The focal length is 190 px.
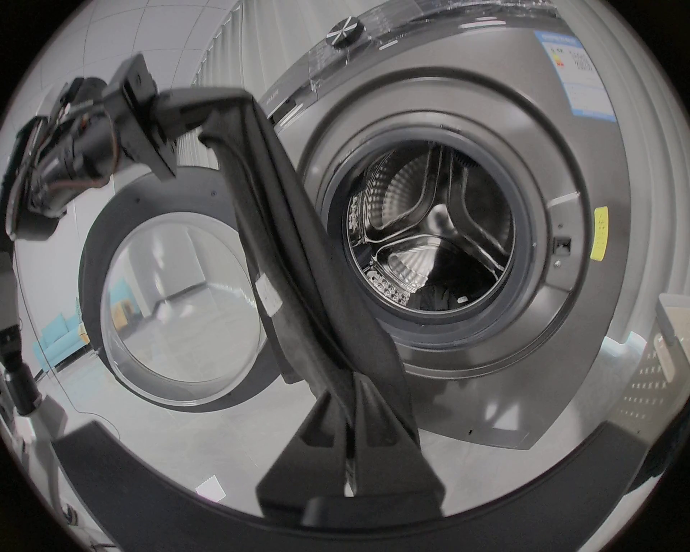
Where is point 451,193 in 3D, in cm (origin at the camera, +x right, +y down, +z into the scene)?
(26.3, -20.3, 40.5)

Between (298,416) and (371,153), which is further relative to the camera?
(298,416)

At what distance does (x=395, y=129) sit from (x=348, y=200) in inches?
6.16

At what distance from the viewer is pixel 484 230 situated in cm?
39.6

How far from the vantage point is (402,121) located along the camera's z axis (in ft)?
0.606

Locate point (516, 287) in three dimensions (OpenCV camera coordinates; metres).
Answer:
(0.203, 0.014, 0.173)

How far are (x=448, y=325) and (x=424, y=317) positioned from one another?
0.196 ft

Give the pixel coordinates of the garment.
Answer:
(286, 251)

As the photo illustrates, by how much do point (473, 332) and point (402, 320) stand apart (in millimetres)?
144

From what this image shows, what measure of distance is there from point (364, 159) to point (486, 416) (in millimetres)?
494

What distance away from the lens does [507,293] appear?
0.183 metres

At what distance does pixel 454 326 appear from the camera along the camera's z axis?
0.870ft

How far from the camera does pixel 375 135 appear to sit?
0.208 meters

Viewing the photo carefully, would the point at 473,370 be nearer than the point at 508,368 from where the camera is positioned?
No

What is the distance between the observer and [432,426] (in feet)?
1.123

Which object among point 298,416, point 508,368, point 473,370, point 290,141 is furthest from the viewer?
point 298,416

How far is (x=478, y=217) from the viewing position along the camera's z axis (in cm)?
39.5

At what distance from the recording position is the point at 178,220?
220mm
